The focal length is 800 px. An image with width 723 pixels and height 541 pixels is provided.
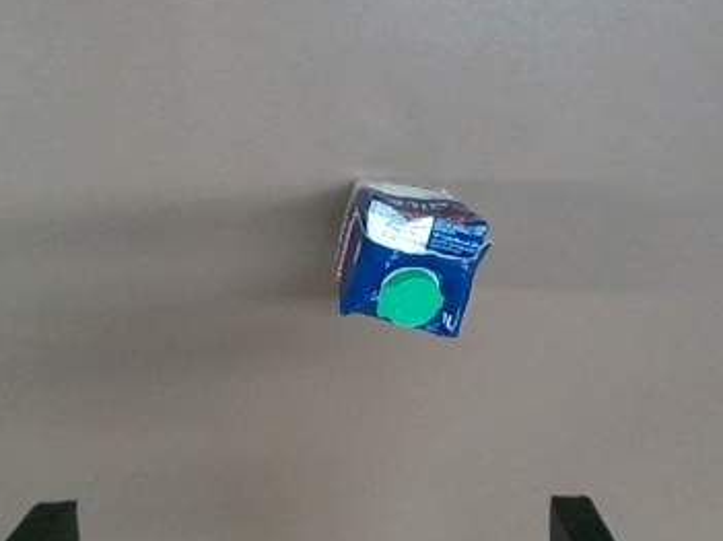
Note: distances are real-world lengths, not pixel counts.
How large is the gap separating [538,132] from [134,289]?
0.339 m

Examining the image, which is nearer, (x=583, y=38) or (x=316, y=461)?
(x=583, y=38)

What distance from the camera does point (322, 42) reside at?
0.589m

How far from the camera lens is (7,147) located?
0.613 meters

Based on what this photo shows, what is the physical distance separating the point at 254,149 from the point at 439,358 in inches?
8.76

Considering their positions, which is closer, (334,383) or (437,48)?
(437,48)

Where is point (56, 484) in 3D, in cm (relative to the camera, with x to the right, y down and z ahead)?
(-25.6, 17.9, 68.1)

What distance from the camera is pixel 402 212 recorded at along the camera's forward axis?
1.378 feet

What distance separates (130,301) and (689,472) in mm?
478

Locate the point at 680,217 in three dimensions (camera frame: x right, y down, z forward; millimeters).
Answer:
(248, -42, 614)

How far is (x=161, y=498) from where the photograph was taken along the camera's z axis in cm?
68.2

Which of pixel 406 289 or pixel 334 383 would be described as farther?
pixel 334 383

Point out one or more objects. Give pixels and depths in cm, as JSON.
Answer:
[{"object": "milk", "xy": [415, 262], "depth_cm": 41.6}]

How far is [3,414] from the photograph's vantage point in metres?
0.667

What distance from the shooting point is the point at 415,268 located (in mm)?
416

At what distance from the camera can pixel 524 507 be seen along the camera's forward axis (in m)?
0.677

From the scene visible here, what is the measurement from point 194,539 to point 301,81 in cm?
39.6

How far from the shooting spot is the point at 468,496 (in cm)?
67.6
